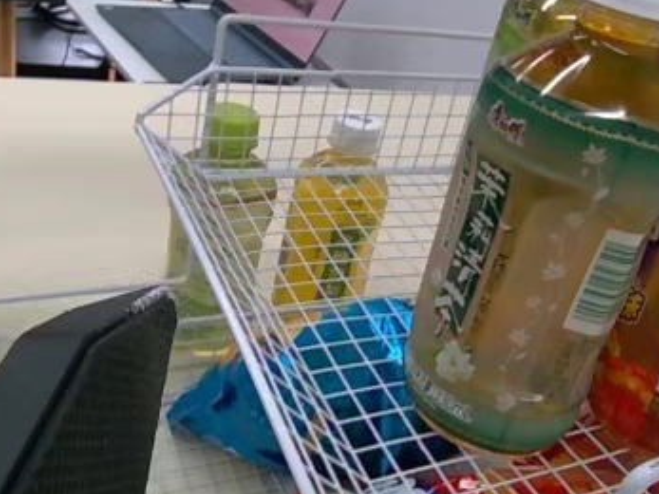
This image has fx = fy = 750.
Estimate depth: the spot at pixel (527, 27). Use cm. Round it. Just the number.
31

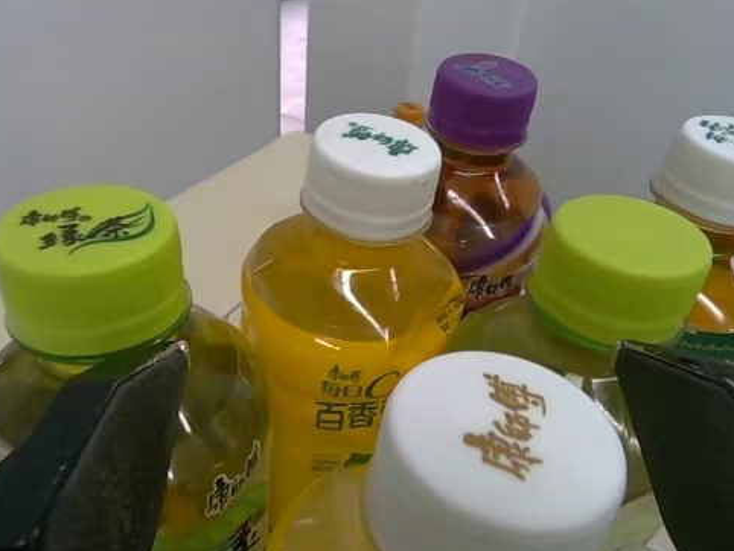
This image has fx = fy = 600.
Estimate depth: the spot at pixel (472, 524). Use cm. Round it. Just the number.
6

